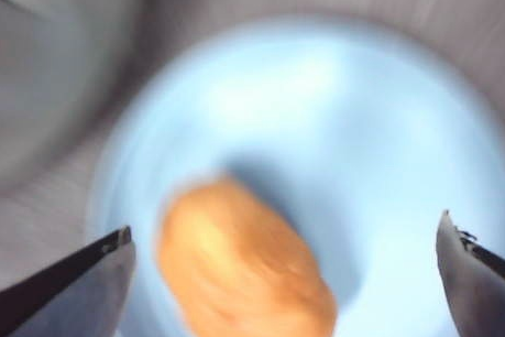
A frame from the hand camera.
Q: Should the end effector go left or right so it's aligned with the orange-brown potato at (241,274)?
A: Left.
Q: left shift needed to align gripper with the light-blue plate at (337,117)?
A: No.
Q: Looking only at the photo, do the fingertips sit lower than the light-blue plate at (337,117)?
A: Yes.
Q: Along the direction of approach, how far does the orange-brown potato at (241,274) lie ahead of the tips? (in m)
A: 0.051 m.
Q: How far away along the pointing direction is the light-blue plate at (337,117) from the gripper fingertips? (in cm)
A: 11.8 cm.
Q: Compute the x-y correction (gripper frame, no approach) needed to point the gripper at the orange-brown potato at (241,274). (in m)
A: 0.018 m left and 0.048 m down.
